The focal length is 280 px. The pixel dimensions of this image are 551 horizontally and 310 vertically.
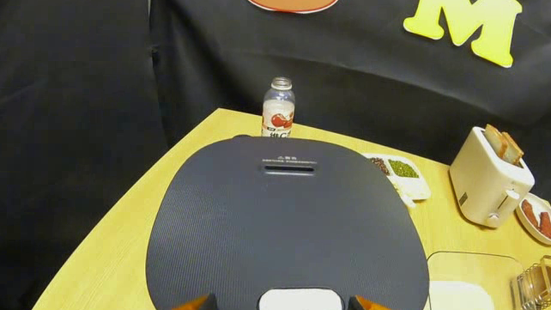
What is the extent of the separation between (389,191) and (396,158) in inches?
15.29

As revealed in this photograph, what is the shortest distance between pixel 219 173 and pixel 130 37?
2.272 feet

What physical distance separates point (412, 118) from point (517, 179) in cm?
36.7

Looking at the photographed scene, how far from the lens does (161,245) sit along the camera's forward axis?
186 mm

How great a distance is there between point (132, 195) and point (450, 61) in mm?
823

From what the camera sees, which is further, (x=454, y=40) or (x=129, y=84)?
(x=129, y=84)

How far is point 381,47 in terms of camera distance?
0.627 meters

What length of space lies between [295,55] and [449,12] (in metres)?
0.447

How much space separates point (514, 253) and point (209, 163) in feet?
2.012

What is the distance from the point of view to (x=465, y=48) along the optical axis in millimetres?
554

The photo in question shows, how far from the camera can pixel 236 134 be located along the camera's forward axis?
64.1 centimetres

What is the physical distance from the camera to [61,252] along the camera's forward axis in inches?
26.23

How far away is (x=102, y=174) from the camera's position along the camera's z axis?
0.763m

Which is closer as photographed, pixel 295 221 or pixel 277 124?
pixel 295 221

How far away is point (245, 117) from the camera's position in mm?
720

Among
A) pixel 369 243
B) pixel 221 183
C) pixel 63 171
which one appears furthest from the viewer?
pixel 63 171

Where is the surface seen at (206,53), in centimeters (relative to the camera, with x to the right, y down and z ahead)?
(-20.3, -34.3, 74.1)

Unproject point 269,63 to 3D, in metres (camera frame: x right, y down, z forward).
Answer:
(-0.018, -0.285, 0.708)

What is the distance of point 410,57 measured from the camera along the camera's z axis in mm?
617

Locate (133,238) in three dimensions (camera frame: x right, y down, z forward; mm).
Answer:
(-222, 136, 363)

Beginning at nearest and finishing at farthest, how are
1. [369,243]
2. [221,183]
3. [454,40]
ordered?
[369,243] < [221,183] < [454,40]

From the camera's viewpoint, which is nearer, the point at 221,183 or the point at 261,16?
the point at 221,183

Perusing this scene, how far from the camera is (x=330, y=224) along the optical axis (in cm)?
21.3
